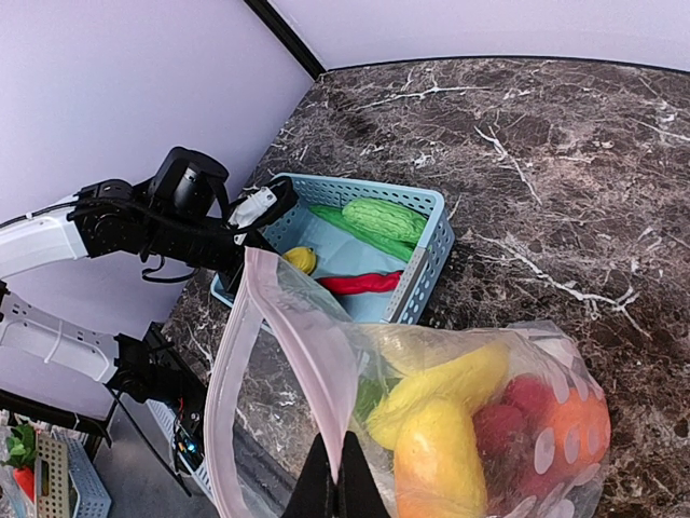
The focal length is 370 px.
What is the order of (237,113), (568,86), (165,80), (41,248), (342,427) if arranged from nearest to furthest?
(342,427) < (41,248) < (568,86) < (165,80) < (237,113)

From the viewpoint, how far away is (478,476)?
0.18 m

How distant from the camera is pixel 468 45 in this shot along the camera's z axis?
0.55 meters

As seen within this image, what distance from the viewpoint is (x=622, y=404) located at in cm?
24.7

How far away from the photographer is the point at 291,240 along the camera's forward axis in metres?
0.58

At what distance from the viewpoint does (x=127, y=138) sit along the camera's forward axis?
1.992 feet

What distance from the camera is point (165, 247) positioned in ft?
1.27

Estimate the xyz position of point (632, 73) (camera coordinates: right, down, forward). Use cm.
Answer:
(42.7, -26.6, 36.4)

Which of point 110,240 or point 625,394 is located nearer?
point 625,394

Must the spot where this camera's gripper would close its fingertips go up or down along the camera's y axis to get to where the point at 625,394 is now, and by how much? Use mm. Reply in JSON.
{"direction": "down", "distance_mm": 71}

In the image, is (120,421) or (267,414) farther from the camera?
(120,421)

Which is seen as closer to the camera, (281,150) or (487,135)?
(487,135)

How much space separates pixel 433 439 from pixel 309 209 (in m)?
0.45

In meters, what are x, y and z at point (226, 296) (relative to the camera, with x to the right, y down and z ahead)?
(-0.153, 0.052, 0.506)

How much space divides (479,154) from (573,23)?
27.3cm

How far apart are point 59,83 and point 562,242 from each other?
2.650ft

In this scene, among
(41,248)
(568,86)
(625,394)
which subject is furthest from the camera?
(568,86)

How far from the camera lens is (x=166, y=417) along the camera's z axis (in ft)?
1.88

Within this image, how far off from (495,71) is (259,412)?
634 millimetres

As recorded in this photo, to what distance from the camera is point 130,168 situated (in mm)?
626

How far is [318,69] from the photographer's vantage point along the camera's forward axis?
846 mm

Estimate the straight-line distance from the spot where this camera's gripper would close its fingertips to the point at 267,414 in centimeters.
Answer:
40.9

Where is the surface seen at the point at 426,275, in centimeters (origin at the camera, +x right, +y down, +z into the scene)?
(9.2, 1.7, 36.6)

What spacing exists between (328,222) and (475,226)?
0.741ft

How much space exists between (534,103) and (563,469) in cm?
46.4

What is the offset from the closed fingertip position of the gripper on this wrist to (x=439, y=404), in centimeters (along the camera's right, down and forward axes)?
(6.1, 3.3, 10.6)

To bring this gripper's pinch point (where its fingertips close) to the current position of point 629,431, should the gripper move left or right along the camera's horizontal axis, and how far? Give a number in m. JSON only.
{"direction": "right", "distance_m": 0.263}
